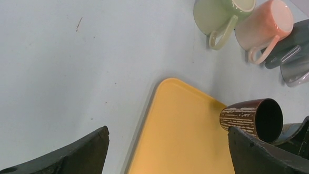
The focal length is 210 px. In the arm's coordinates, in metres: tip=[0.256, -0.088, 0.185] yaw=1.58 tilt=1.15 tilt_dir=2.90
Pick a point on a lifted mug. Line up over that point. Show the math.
Lifted mug: pixel (252, 118)
Where the gripper would land: (112, 140)
Error right in the image ≈ 0.168 m
Error up in the image ≈ 0.028 m
Image right, in the arm's axes = (cos(yaw), sin(yaw)) = (cos(1.58), sin(1.58)) = (-0.009, 1.000)
Image up, in the arm's axes = (-sin(yaw), cos(yaw)) = (-1.000, -0.009)
Move = error right × image right + error up × image up = 0.168 × (-0.009, 1.000) + 0.028 × (-1.000, -0.009) = (-0.030, 0.168) m
Goal = tip + move = (0.256, -0.088) + (-0.030, 0.168) = (0.226, 0.080) m
Distance to move = √((-0.030)² + 0.168²) = 0.171 m
Lined up to begin with (within 0.02 m)? 0.171 ≥ 0.02, so no
